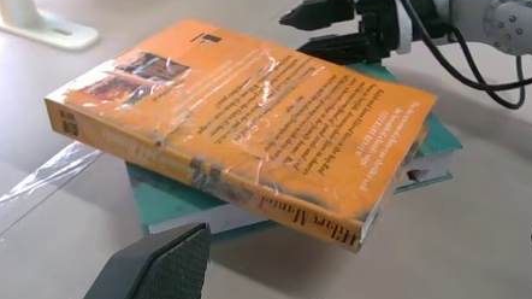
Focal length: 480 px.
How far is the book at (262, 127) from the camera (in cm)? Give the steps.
Real span: about 22.4 cm
Endpoints: (94, 69), (401, 175)
Span in the image = sqrt((401 - 94)^2 + (175 - 69)^2) = 325 px
Distance from the camera = focal length * real span / span in the image = 480 * 22.4 / 325 = 33.1 cm
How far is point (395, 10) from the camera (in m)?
0.391
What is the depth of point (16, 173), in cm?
33.3
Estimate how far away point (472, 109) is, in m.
0.453
